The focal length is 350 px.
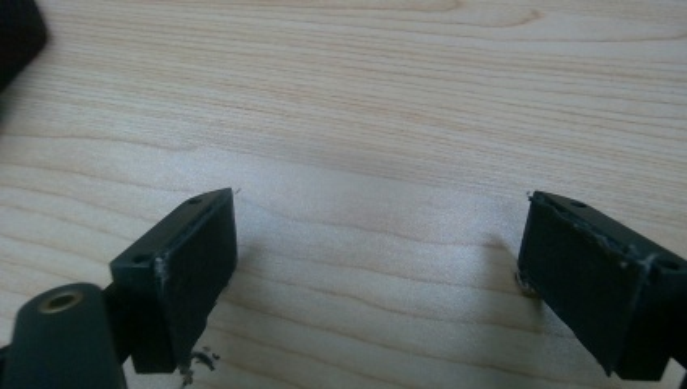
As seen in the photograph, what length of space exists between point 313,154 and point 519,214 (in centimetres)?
6.8

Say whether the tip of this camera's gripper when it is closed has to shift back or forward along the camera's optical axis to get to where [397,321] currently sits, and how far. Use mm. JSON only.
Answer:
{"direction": "back", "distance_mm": 19}

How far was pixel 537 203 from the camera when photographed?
81 millimetres

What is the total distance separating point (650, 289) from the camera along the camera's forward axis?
0.187 ft

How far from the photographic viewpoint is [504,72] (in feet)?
0.446

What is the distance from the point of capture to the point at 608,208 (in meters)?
0.109

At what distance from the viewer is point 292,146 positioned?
4.73 inches

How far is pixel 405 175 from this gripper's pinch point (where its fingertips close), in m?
0.017

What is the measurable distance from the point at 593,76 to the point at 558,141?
3.8 centimetres

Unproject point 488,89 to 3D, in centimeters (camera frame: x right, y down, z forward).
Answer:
(5.5, -3.9, 13.2)

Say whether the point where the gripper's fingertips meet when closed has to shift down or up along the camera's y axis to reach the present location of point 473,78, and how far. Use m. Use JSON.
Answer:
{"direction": "up", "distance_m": 0.051}

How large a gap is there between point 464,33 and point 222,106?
0.102 m

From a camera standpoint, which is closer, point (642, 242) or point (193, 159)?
point (642, 242)

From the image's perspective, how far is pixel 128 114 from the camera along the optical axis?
0.127 meters

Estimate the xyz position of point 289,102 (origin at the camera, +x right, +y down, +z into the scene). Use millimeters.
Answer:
(-20, -33, 129)

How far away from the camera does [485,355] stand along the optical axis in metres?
0.090

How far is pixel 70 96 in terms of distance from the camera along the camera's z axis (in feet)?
0.429

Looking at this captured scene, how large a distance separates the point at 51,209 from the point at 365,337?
0.342 feet

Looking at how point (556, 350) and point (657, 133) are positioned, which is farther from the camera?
point (657, 133)

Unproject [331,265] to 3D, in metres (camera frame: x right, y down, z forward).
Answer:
(-0.003, 0.020, 0.101)

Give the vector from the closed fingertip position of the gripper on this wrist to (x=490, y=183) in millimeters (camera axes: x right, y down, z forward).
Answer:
(39, -10, 1)

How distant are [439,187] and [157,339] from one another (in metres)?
0.086

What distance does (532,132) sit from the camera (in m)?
0.123

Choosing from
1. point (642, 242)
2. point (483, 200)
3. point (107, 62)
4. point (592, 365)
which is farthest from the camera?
point (107, 62)

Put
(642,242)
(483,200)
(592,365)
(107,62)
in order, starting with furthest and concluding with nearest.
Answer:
(107,62) → (483,200) → (592,365) → (642,242)
